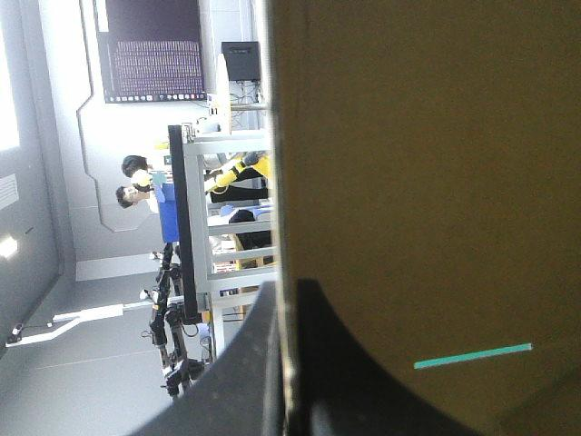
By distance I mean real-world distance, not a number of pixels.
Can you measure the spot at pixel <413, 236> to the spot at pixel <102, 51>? Just about 4.68 m.
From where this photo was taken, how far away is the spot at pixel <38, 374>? Its depth is about 3.43 m.
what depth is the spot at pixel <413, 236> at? 0.15 m, roughly.
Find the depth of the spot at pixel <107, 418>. The depth is 3.06 m.
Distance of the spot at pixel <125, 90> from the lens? Looks like 4.36 m.
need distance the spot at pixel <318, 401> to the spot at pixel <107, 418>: Roughly 3.55 m in a straight line.
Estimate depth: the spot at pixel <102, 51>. Close to 4.26 m.
